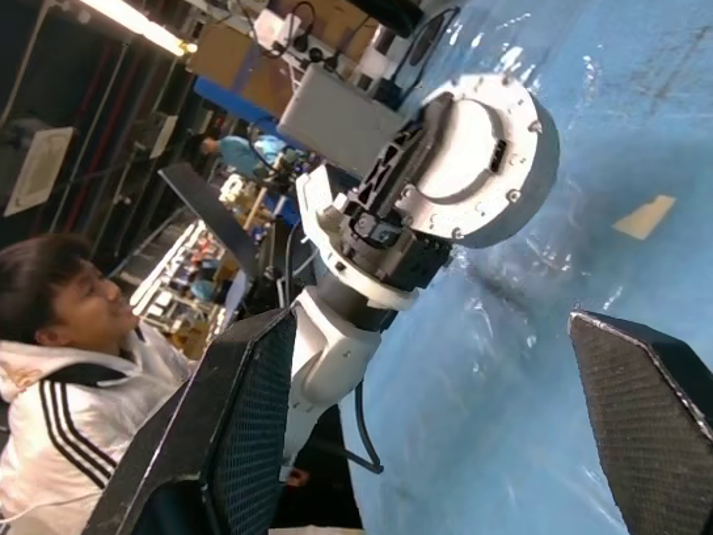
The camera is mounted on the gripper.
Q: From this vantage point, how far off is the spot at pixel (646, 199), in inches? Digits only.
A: 10.0
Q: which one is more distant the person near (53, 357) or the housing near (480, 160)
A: person
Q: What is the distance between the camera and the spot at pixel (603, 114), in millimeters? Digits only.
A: 320
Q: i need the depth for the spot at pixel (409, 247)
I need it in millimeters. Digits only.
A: 256
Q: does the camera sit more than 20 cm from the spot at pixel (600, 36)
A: Yes
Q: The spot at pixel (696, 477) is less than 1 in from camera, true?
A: No
